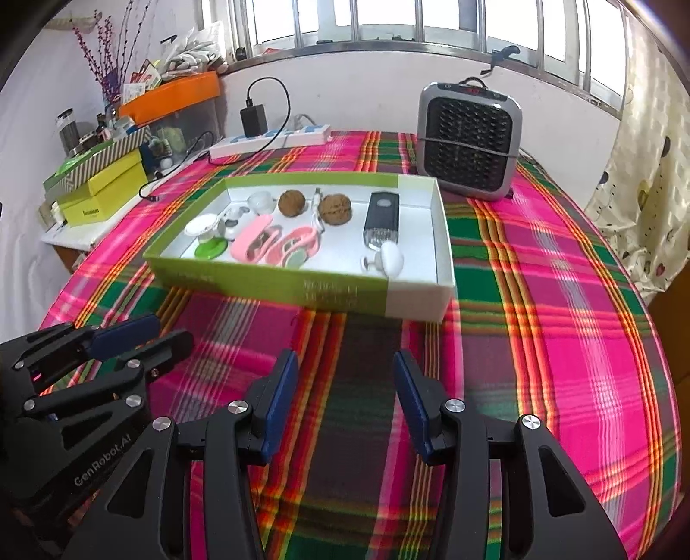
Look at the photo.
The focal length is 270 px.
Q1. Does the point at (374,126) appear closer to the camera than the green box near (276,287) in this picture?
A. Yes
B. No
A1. B

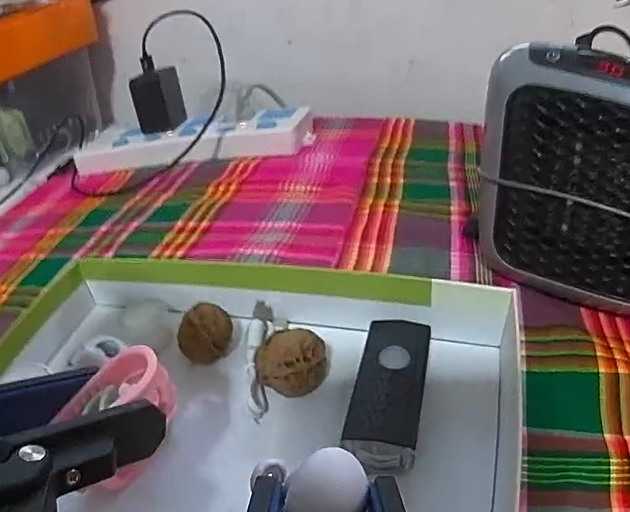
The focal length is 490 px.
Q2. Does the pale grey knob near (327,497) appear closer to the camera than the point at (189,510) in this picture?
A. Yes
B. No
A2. A

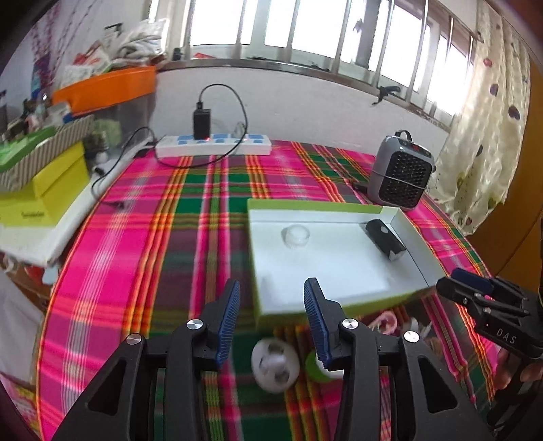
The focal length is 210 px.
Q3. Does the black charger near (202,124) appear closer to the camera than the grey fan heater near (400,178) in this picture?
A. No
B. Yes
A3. A

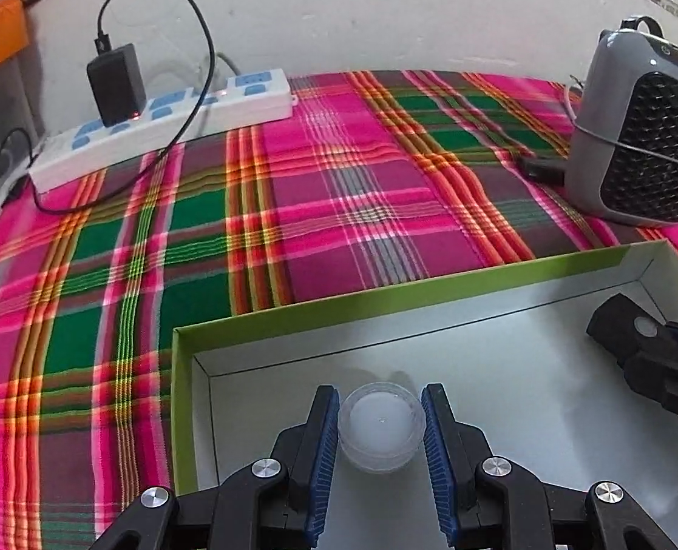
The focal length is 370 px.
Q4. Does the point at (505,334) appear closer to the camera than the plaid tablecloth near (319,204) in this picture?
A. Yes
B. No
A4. A

